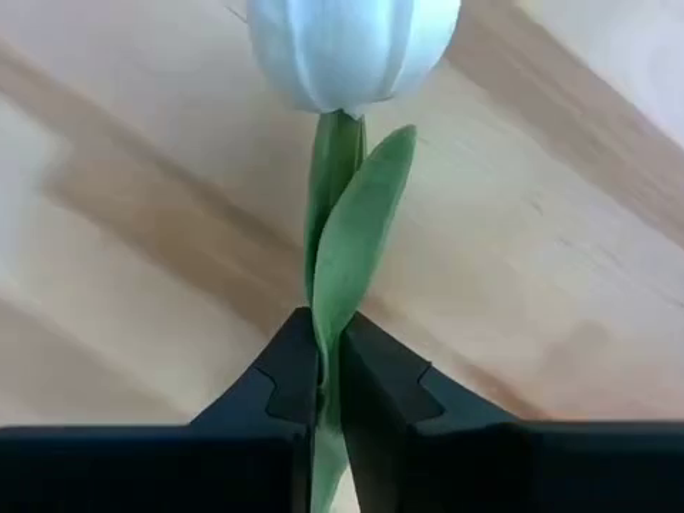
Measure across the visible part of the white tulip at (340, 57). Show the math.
True span ≈ 3.4 cm
Opposite edges: (257, 57), (439, 57)
Apparent span = 439 - 257 = 182 px
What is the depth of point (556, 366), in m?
0.125
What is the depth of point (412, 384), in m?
0.069
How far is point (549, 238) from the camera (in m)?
0.118
